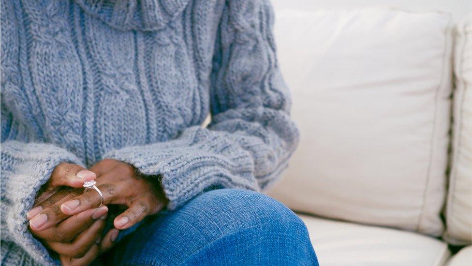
Operator: Find the depth of the blue jeans at pixel (219,234).
Robot: In this image, the depth of the blue jeans at pixel (219,234) is roughly 33.8 in.
